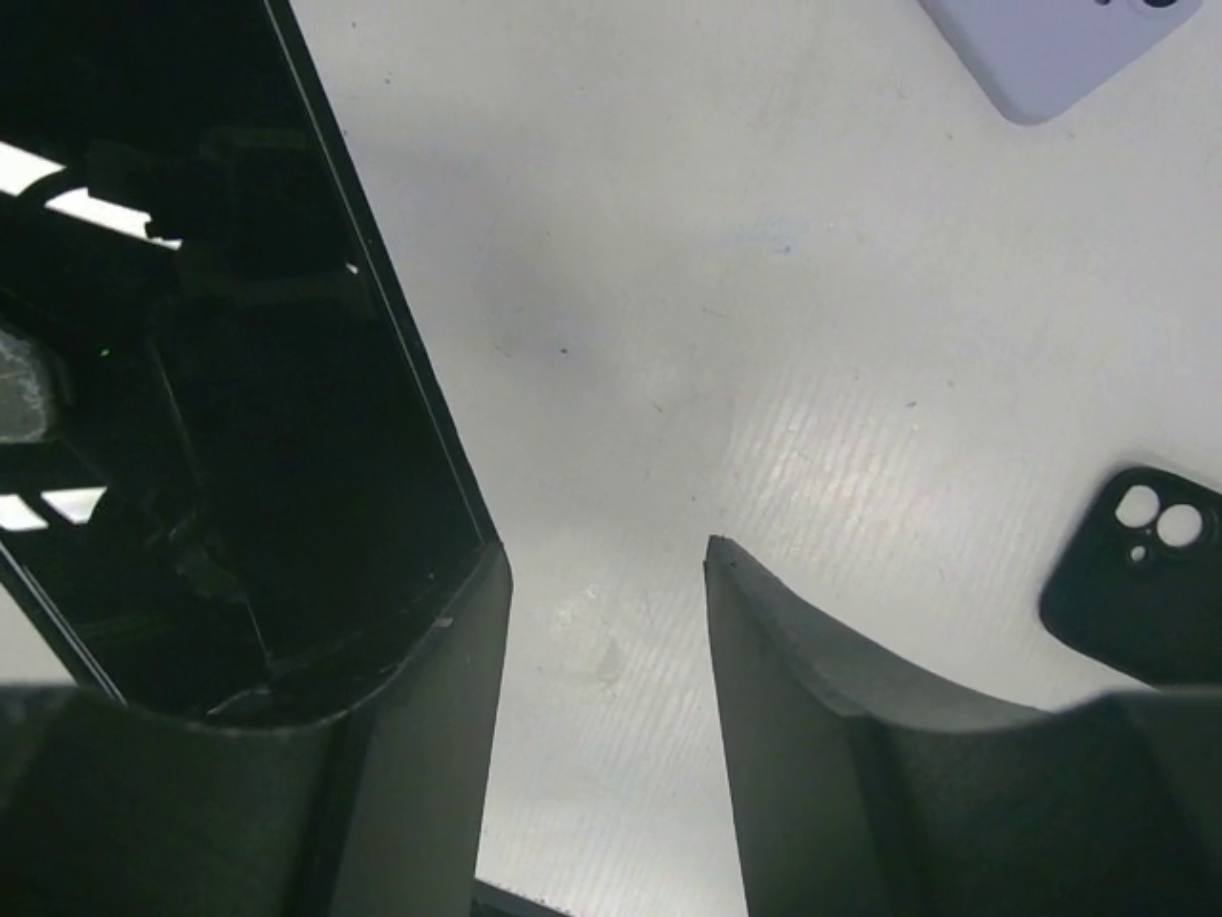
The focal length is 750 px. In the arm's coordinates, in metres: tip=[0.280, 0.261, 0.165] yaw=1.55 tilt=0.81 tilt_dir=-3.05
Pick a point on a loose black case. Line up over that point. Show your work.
Loose black case: at (1152, 574)
Spot straight below the gripper: (653, 480)
Error right in the picture ≈ 0.191 m
Error up in the picture ≈ -0.034 m
Picture right, in the arm's axes = (cos(yaw), sin(yaw)) = (cos(1.55), sin(1.55)) = (0.021, 1.000)
Picture up, in the arm's axes = (-sin(yaw), cos(yaw)) = (-1.000, 0.021)
Move = error right × picture right + error up × picture up = 0.191 × (0.021, 1.000) + (-0.034) × (-1.000, 0.021) = (0.038, 0.190) m
Goal = tip + move = (0.280, 0.261) + (0.038, 0.190) = (0.318, 0.451) m
Length of the move = √(0.038² + 0.190²) = 0.194 m
Already lined up (within 0.02 m)? 0.194 ≥ 0.02, so no
